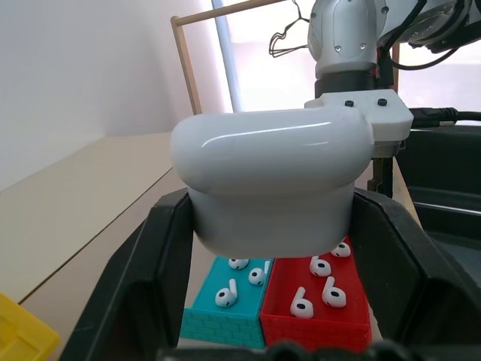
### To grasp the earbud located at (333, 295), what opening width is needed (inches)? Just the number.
0.6

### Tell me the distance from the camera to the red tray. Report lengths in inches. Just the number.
7.2

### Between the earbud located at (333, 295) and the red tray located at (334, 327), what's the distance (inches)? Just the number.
1.9

